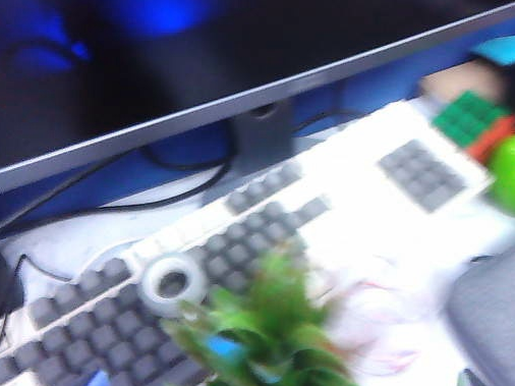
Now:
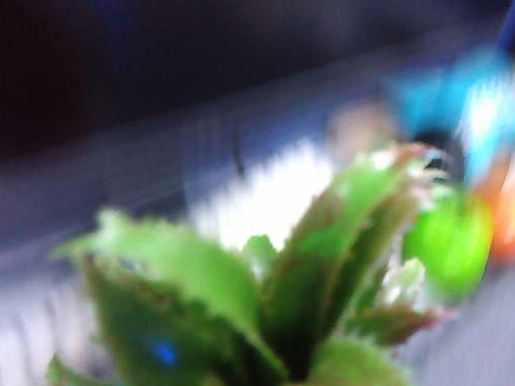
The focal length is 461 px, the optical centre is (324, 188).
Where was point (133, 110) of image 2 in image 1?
[255, 65]
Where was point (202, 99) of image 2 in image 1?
[304, 54]
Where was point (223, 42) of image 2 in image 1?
[319, 7]
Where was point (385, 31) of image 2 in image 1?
out of view
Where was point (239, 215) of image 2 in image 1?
[337, 158]
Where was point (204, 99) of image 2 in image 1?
[306, 54]
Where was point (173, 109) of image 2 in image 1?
[283, 63]
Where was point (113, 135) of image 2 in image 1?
[242, 85]
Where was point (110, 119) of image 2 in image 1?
[240, 72]
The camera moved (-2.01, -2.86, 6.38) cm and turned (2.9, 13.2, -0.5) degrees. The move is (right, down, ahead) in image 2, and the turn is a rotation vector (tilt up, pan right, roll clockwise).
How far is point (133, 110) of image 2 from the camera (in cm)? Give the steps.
In image 1: (255, 65)
Lens distortion: small
Without the rotation = (255, 65) rotated by (-2.9, -13.2, 0.5) degrees = (143, 82)
Disparity in y = 82 - 110 = -28 px
Pixels from centre = 82 - 188 = -106 px
Depth = (focal length · move down - pixels from centre · move ahead) / disparity = (461 · (-2.86) - (-106) · 6.38) / (-28) = (-1318.46 - (-676.28)) / (-28) = -642.18 / (-28) = 22.9 cm
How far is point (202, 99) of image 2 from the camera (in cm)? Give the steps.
In image 1: (304, 54)
Lens distortion: small
Without the rotation = (304, 54) rotated by (-2.9, -13.2, 0.5) degrees = (197, 74)
Disparity in y = 74 - 99 = -25 px
Pixels from centre = 74 - 188 = -114 px
Depth = (focal length · move down - pixels from centre · move ahead) / disparity = (461 · (-2.86) - (-114) · 6.38) / (-25) = (-1318.46 - (-727.32)) / (-25) = -591.14 / (-25) = 23.6 cm
